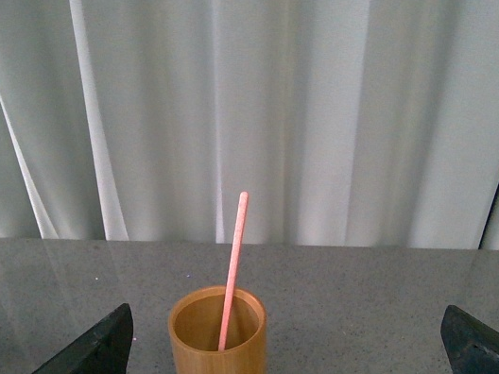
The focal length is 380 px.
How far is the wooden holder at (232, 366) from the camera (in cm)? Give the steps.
Real span ≈ 7.5 cm
Edge pixels: (176, 366), (265, 366)
Apparent span = 265 - 176 = 89 px
Depth = focal length × real span / apparent span = 380 × 7.5 / 89 = 32.0 cm
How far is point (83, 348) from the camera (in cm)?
7.9
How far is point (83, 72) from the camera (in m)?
0.510
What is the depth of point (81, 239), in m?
0.685
